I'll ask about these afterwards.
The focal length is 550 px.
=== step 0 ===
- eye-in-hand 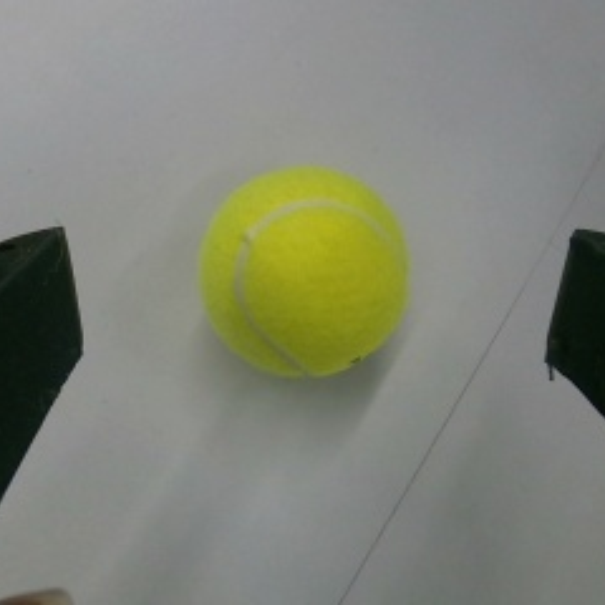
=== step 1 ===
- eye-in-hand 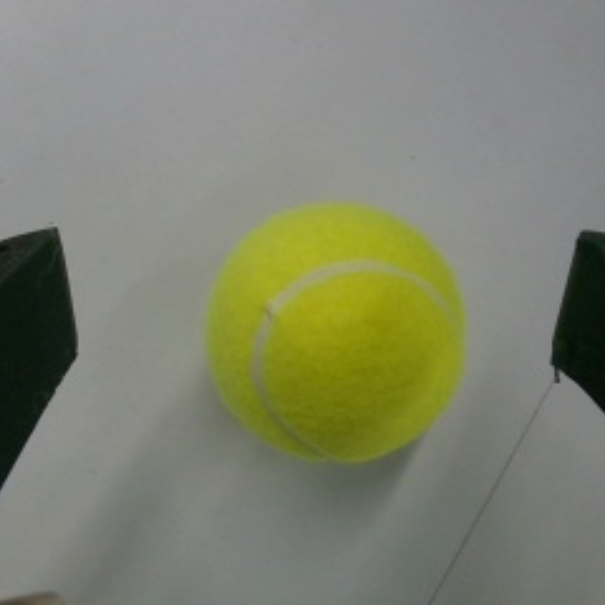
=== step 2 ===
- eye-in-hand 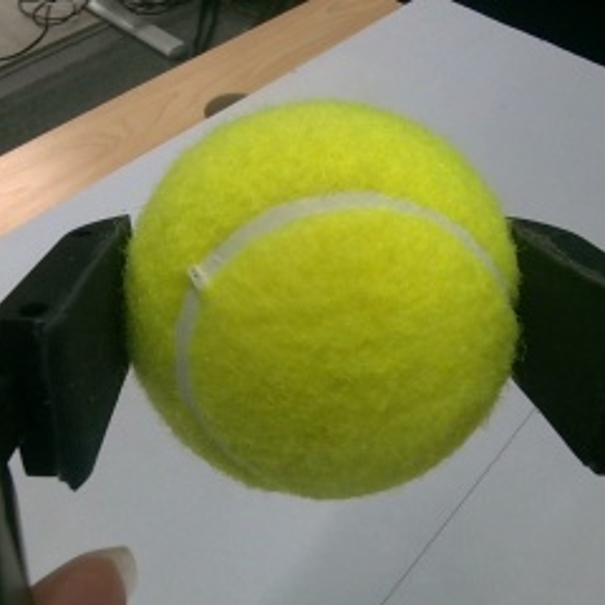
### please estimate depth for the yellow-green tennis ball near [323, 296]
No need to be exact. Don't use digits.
Eight centimetres

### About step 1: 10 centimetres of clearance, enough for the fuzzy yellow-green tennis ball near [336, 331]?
Yes

